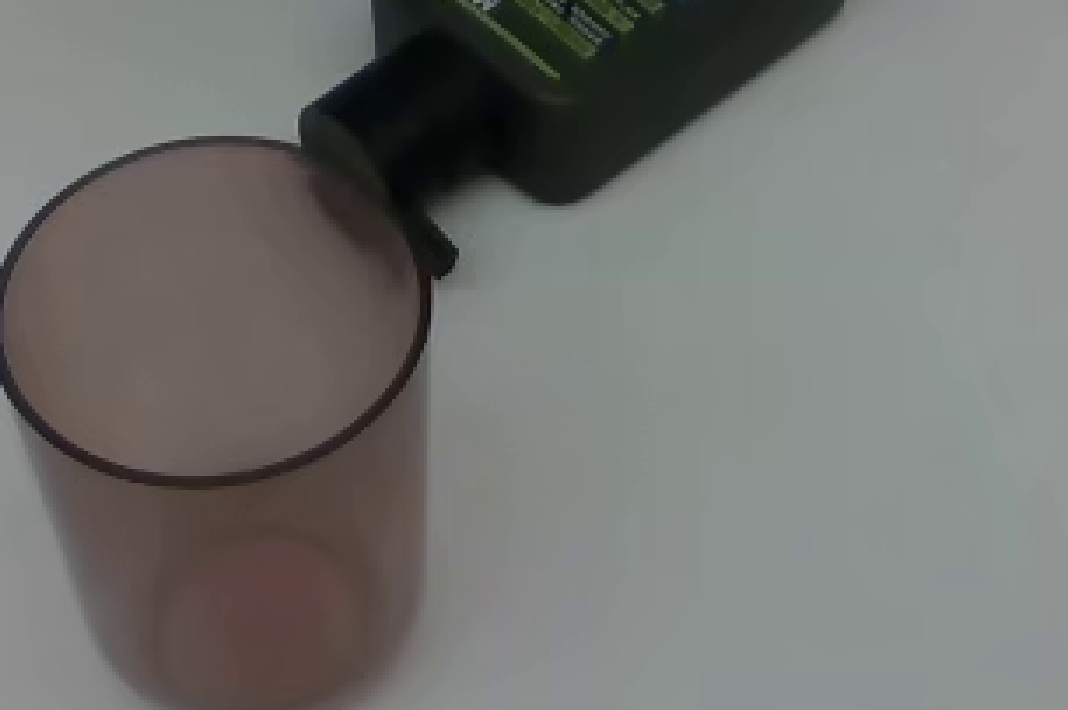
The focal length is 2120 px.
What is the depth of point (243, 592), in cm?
34.4
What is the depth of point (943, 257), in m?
0.466
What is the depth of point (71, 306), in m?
0.351
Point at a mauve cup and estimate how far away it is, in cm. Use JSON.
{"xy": [215, 431], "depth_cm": 39.2}
